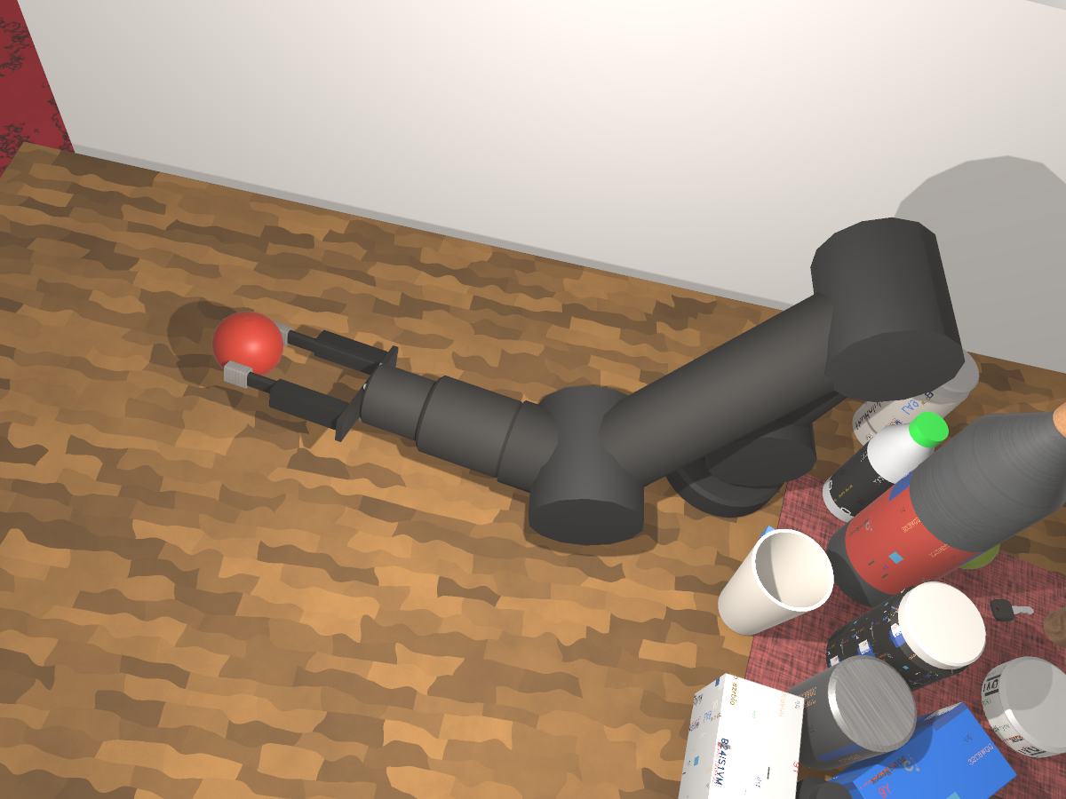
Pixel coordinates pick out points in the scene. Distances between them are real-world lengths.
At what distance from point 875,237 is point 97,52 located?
2.771 feet

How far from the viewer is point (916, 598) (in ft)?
2.294

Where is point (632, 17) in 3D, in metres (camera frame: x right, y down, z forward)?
(0.096, -0.368, 0.834)

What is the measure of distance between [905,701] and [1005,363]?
528 millimetres

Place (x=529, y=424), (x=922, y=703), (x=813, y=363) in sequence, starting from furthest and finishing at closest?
(x=922, y=703), (x=529, y=424), (x=813, y=363)

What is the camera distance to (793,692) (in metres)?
0.757

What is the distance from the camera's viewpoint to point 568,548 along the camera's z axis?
0.827 meters

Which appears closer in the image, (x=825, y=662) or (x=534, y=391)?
(x=825, y=662)

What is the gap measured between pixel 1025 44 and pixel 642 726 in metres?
0.713

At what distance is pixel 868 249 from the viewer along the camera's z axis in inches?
25.61

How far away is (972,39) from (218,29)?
2.459ft

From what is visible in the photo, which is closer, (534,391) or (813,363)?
(813,363)

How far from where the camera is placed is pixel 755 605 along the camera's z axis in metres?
0.740

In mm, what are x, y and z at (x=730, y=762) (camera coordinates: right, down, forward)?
(153, 282, 673)

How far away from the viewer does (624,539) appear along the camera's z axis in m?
0.749

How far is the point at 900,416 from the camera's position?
87.7 cm

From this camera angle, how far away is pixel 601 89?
0.909 meters
